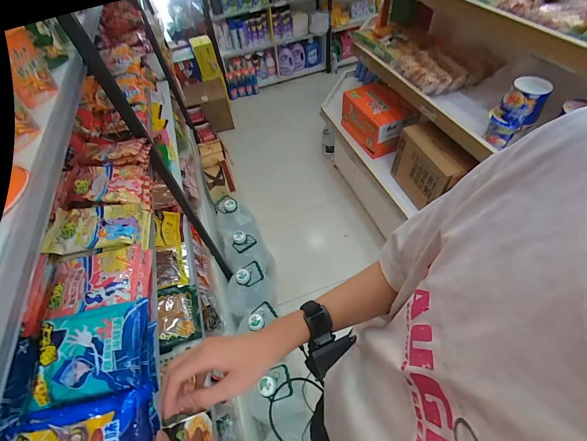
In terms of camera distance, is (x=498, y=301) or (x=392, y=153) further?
(x=392, y=153)

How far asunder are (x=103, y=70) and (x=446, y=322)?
35.53 inches

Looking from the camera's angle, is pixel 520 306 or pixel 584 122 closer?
pixel 520 306

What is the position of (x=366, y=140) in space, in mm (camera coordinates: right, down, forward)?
(404, -440, 1534)

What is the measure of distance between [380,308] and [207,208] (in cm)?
138.7

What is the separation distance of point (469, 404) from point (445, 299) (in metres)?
0.076

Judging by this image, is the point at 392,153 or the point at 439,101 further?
the point at 392,153

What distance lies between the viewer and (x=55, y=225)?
22.82 inches

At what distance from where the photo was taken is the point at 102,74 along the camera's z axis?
70.8 cm

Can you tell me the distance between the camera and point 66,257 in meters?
0.537

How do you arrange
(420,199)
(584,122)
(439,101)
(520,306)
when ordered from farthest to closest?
(420,199) → (439,101) → (584,122) → (520,306)

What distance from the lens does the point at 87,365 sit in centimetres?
41.1

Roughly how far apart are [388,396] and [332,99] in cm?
191.9

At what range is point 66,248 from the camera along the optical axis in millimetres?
543

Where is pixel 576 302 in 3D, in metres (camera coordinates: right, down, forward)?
(0.152, 0.044, 0.150)

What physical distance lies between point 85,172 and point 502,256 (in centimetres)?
83.5

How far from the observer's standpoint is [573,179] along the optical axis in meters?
0.190

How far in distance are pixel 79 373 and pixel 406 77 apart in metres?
1.405

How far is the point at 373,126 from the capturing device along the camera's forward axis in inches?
58.48

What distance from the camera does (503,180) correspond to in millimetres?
237

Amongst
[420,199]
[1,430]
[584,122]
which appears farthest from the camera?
[420,199]

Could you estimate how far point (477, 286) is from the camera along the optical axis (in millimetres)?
216

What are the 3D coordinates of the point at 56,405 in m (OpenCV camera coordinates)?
(-0.339, 0.264, 0.399)
